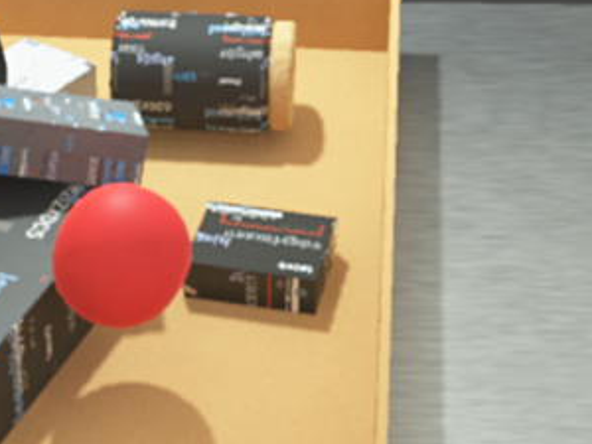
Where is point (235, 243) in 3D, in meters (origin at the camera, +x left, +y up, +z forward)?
(0.038, -0.014, 1.176)

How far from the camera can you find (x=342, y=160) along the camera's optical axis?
1310mm

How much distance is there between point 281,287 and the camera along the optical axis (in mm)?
1154

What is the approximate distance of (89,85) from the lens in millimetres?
1361

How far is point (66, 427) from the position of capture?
106.9 cm

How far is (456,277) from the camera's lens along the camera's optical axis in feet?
3.951

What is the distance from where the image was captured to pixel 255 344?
1.137m

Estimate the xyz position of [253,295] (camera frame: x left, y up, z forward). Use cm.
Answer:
(2.6, -4.5, 116.1)

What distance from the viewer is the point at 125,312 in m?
1.038

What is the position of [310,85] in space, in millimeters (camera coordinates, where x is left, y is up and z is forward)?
(-11, 101, 1394)

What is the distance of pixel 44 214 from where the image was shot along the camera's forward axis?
112.8cm

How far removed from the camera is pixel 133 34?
1.291m
